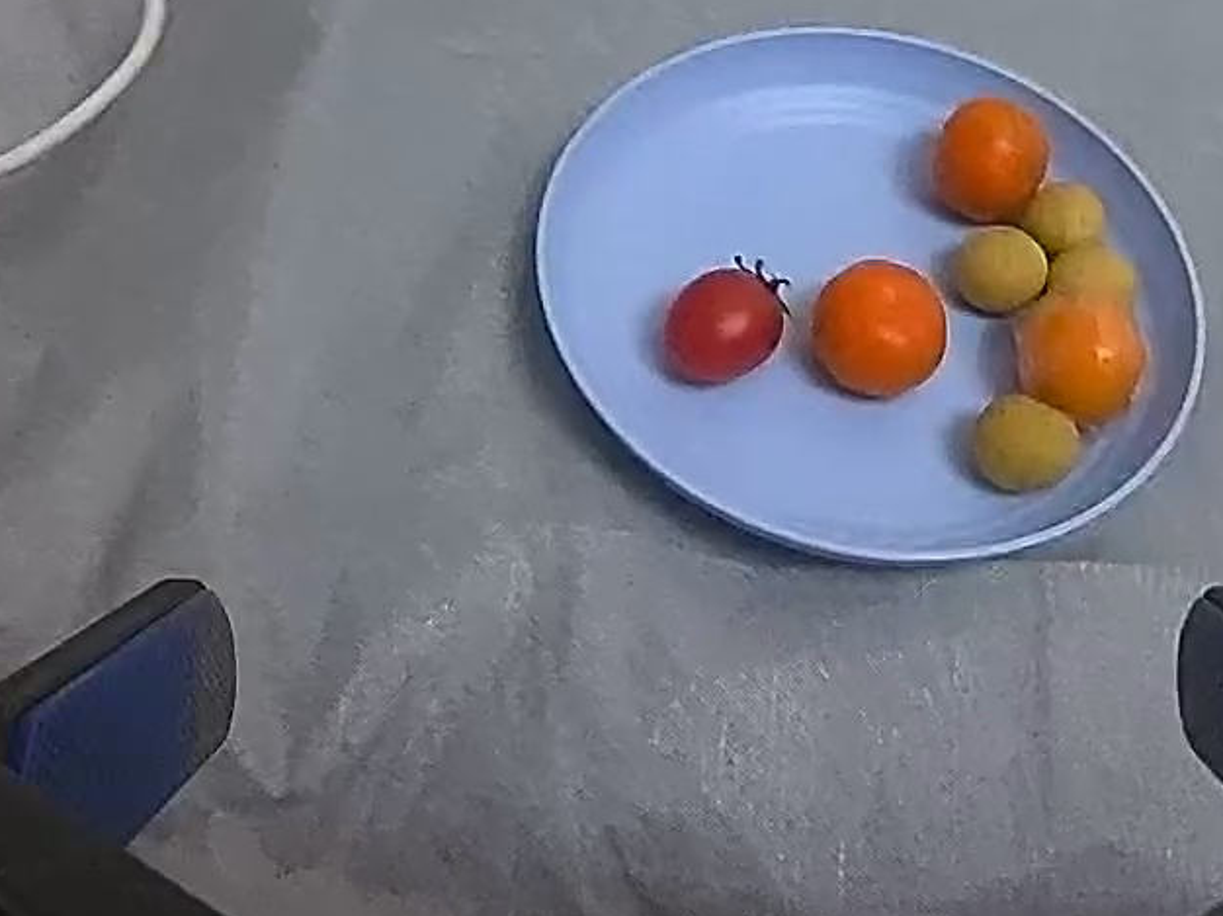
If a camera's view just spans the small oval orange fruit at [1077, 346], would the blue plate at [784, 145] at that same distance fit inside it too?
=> No
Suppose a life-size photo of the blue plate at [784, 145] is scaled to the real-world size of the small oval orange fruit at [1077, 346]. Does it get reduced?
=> Yes
